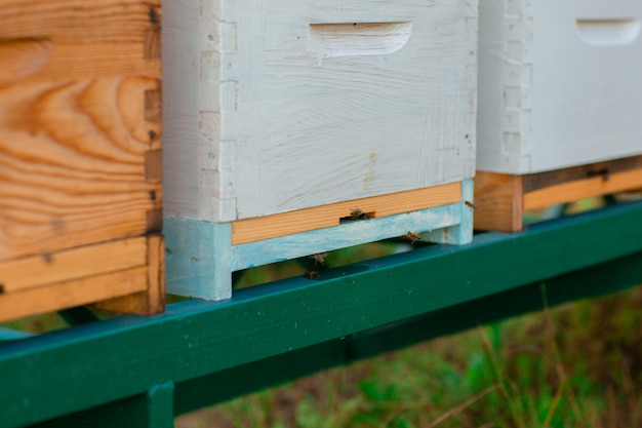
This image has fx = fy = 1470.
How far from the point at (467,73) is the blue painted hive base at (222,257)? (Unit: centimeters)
61.9

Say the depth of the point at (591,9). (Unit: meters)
2.703

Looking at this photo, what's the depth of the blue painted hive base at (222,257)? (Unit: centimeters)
208.6

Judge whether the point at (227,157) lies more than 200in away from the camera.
No.

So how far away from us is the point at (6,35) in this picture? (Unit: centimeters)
181.7

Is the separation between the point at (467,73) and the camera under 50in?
No.

